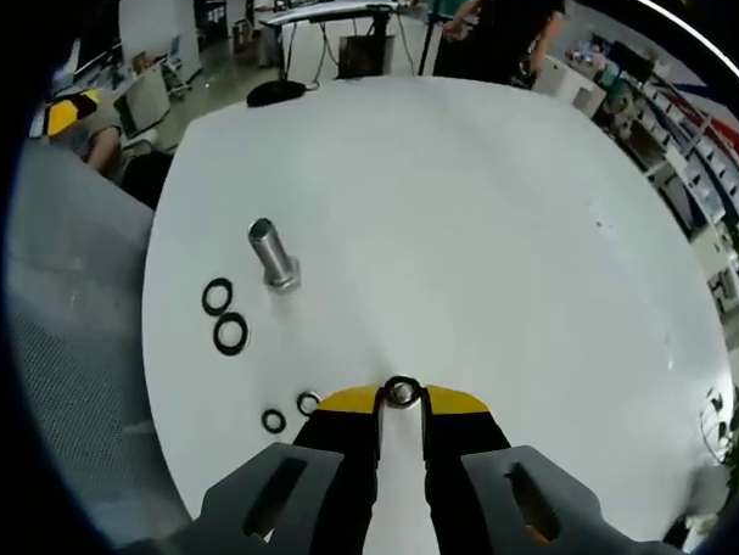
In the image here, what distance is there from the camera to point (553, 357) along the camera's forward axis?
0.18 metres

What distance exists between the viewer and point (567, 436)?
0.478 ft

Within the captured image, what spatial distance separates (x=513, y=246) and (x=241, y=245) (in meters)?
0.27

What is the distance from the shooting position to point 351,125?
32.5 cm

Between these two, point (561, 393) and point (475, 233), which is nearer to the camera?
point (561, 393)

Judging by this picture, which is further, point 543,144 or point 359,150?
point 543,144

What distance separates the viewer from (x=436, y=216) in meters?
0.25

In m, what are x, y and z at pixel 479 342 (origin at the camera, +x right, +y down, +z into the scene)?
(0.087, 0.053, 0.189)

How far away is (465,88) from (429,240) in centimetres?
48.6

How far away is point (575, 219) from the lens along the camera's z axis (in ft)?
0.87

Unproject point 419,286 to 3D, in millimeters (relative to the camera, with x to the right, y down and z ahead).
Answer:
(41, 8, 210)

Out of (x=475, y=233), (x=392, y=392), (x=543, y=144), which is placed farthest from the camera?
(x=543, y=144)

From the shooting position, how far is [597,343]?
0.19m

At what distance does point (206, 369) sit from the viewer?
170 millimetres

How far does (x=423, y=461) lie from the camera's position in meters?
0.15

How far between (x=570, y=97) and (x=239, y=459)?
4.16 metres

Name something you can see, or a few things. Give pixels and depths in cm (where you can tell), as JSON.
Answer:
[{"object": "small metal washer", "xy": [404, 392]}, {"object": "mesh chair", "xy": [71, 336]}, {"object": "steel threaded stud", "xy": [273, 256], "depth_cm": 16.6}, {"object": "white table", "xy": [474, 225], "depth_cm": 24.5}, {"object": "person", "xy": [504, 31]}]

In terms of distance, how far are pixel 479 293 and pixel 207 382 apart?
0.24 meters
